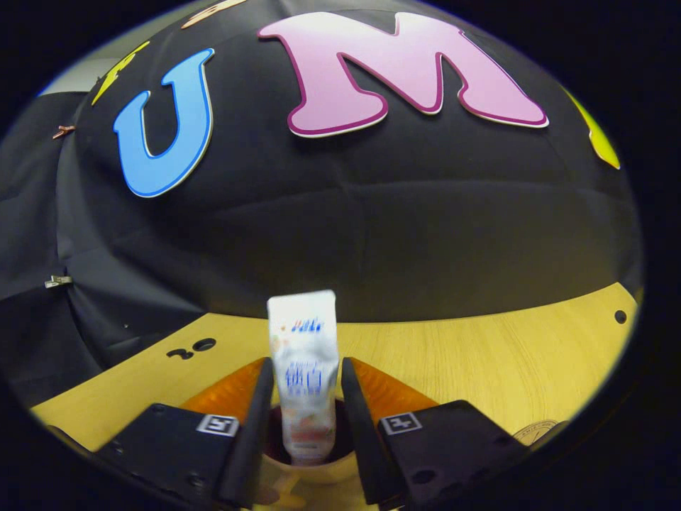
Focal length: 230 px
Q1. From the camera's viewpoint, is the spot at column 183, row 323 closer in than the toothpaste @ column 303, row 369? True or false?
A1. false

Q2. From the camera's viewpoint, is the spot at column 252, row 372 closer in than the spot at column 477, row 353? True or false?
A2. true

Q3. From the camera's viewpoint, is the spot at column 290, row 262 closer in than the spot at column 430, row 250? True or false?
A3. false

Q4. From the camera's viewpoint, is the spot at column 197, row 204 closer in than the spot at column 265, row 315? True or false?
A4. true

Q5. Distance between the spot at column 197, row 204 and the toothpaste @ column 303, row 369 please
In cm, please. A rough figure will do. Number only.
A5. 33

Q6. Q: distance between the spot at column 252, row 372 and the spot at column 265, row 315 in cm? A rough figure will do. Number only.
A6. 35

